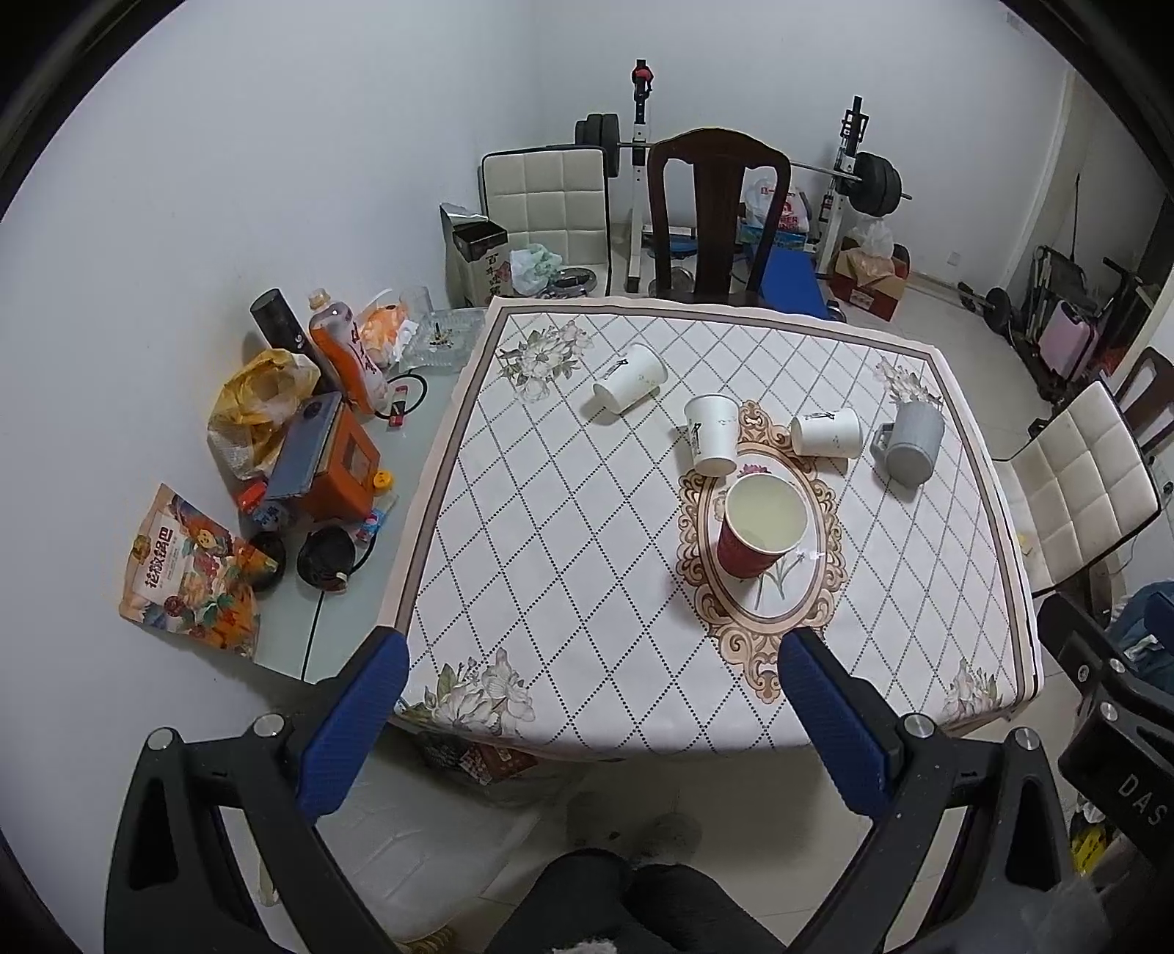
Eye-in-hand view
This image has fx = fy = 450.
Operator: Suppose a radar at the camera lens pinged once. Would the echo off the white paper cup located at [710, 445] arrive after the echo off the dark wooden chair located at [716, 213]?
Robot: no
Operator: If the red paper cup located at [760, 530] is to end up where the side ledge located at [416, 460] is now, must it go right or left in the camera view?
Robot: left
Operator: If a lamp at the camera lit two equally pale objects, which would get less light, the red paper cup located at [760, 530] or the dark wooden chair located at [716, 213]?
Robot: the dark wooden chair
Operator: If you scanned the image starting at its right edge, which would you reach last, the white paper cup located at [710, 445] or the grey mug located at [912, 442]?
Robot: the white paper cup
Operator: If the grey mug located at [912, 442] were nudged toward the picture's centre line, which way would it travel, right or left?
Robot: left
Operator: If a card slides sideways across the lens and the dark wooden chair located at [716, 213] is still visible after the side ledge located at [416, 460] is hidden, which side did the card come from, right or left?
Robot: left
